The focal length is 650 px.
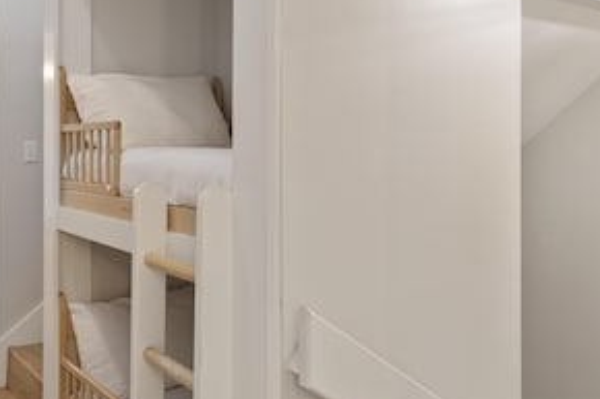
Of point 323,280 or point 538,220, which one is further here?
point 538,220

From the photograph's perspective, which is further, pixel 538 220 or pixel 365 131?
pixel 538 220

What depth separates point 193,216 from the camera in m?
1.64

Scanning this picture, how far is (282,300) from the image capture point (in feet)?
4.28

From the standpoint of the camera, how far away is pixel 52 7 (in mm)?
2338

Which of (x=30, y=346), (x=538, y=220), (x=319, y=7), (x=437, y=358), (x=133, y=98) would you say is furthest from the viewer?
(x=30, y=346)

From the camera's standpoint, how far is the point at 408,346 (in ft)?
4.94

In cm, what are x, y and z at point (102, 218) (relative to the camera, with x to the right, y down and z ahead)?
(-62, 5, 205)

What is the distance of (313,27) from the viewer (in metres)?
1.29

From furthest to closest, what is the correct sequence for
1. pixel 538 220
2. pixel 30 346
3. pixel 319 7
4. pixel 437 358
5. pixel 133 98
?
pixel 30 346
pixel 538 220
pixel 133 98
pixel 437 358
pixel 319 7

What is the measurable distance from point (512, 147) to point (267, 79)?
0.77 meters

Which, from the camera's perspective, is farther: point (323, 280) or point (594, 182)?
point (594, 182)

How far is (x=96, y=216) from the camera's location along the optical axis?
6.89 feet

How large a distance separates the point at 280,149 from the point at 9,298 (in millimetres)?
2520

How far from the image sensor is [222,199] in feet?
4.56

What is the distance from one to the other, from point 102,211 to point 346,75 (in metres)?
1.07

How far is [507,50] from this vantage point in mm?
1668

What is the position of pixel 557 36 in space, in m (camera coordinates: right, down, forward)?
(0.83, -0.53, 2.07)

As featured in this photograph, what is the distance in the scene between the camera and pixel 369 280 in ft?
4.65

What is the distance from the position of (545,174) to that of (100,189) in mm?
1789

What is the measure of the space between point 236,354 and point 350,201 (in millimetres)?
406

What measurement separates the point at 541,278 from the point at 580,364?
1.21ft

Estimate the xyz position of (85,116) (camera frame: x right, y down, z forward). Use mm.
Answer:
(-754, -295, 2270)
